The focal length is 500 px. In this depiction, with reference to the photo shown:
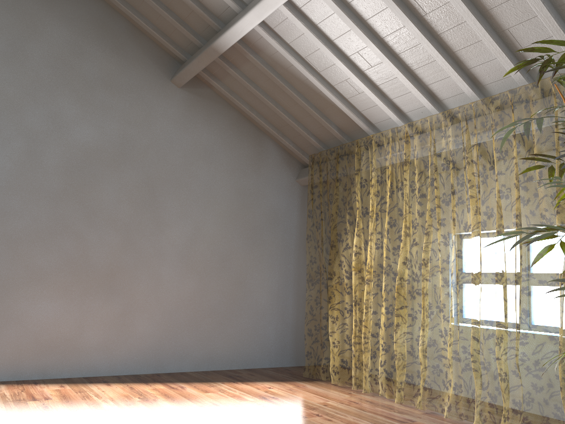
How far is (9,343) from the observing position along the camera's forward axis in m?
4.65

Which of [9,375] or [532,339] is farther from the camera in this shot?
[532,339]

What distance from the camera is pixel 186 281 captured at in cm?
565

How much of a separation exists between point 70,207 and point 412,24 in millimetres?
3623

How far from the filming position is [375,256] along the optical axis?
14925 millimetres

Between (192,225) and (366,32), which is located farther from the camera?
(192,225)

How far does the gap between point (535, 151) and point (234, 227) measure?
18.7 ft

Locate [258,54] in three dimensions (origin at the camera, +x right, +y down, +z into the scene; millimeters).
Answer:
(-239, -1591, 5108)

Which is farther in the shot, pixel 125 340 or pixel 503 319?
pixel 503 319

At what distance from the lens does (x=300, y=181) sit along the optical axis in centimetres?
655

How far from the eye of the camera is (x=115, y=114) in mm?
5396

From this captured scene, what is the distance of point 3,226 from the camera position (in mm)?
4721

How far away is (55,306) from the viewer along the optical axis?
4895 mm

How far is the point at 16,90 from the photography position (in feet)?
16.1

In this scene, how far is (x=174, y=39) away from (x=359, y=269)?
19230mm

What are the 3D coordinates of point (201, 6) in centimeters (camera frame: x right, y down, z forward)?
(-77, -196, 481)

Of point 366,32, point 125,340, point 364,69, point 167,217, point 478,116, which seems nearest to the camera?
point 366,32

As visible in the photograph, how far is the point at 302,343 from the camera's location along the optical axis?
6.41m

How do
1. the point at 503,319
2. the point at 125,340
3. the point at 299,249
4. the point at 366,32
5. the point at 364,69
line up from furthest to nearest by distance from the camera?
the point at 503,319, the point at 299,249, the point at 125,340, the point at 364,69, the point at 366,32

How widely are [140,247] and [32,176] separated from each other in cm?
126

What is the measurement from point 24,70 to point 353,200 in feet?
39.5

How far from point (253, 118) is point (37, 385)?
361 cm

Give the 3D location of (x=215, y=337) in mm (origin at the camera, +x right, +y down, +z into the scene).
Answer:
(-765, 1436, 5771)
